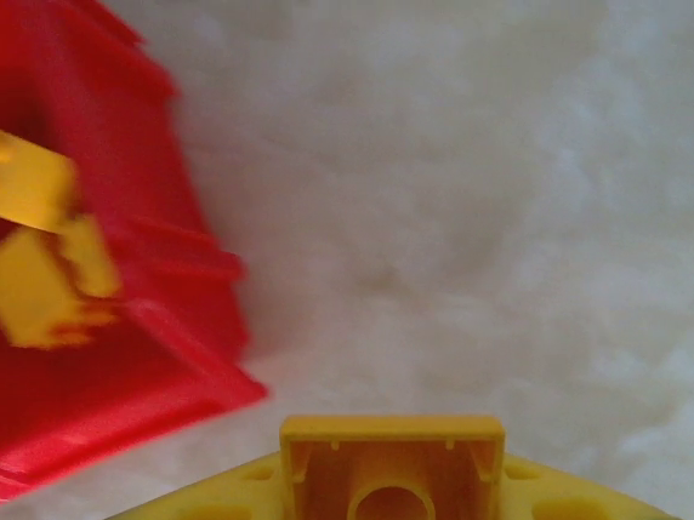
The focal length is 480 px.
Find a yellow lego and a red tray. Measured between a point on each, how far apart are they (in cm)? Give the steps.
Yellow lego: pixel (29, 176), depth ≈ 18.7 cm
Red tray: pixel (75, 87), depth ≈ 14.2 cm
Difference in the image plane ≈ 4.9 cm
Depth difference = 18.7 - 14.2 = 4.5 cm
Straight-line distance = sqrt(difference in the image plane^2 + depth difference^2) = sqrt(4.9^2 + 4.5^2) = 6.7 cm
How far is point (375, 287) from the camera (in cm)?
20.1
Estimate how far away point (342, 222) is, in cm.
20.4
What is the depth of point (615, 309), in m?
0.18
